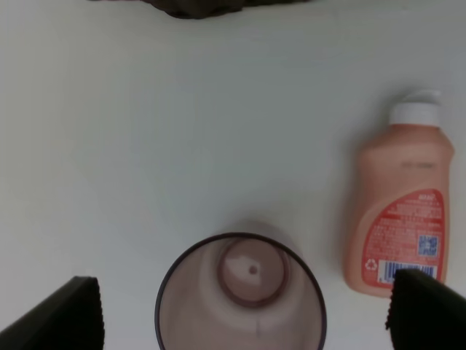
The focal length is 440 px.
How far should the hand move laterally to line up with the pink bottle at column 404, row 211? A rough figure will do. Right: 87 millimetres
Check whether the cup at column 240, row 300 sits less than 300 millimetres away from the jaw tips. Yes
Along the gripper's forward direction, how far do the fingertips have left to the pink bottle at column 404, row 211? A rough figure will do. About 108 millimetres
